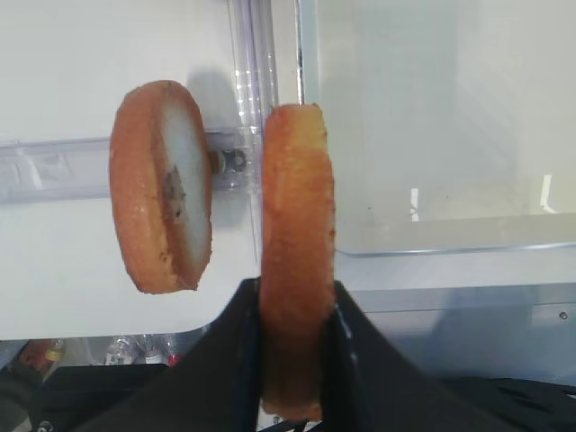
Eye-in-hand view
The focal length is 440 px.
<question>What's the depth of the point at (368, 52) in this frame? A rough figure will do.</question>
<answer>The camera is 9 inches from the point at (368, 52).</answer>
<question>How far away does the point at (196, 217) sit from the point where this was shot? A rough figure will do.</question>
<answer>About 8 inches from the camera.</answer>
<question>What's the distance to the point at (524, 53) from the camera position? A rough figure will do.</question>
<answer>It's about 9 inches away.</answer>
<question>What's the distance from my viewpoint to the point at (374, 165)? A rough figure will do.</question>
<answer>Depth: 10 inches.</answer>
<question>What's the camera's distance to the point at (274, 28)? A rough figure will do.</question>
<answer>About 9 inches from the camera.</answer>
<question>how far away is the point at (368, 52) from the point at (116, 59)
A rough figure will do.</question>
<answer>My estimate is 5 inches.</answer>
